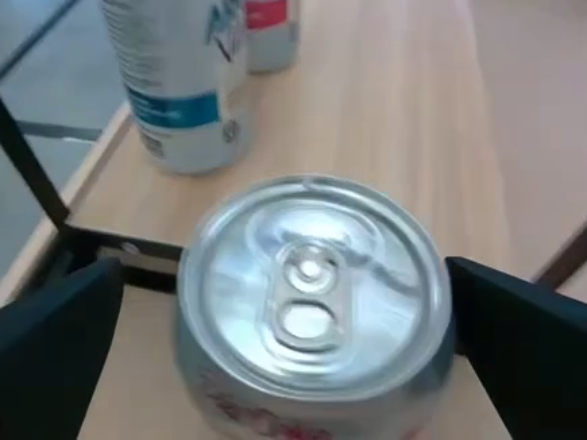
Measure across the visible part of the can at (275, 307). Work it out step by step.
Physical size ≈ 6.0 cm
Edge pixels: (178, 307), (451, 307)
Size in pixels = 451 − 178 = 273 px
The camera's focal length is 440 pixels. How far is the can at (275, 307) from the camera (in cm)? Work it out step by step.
Distance from the camera = focal length × physical size ÷ size in pixels = 440 × 6.0 ÷ 273 = 9.7 cm
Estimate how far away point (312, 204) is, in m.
0.113
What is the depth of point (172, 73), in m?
0.202
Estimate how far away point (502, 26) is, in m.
0.404
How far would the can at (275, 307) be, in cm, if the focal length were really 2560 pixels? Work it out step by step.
Distance from the camera = focal length × physical size ÷ size in pixels = 2560 × 6.0 ÷ 273 = 56.3 cm
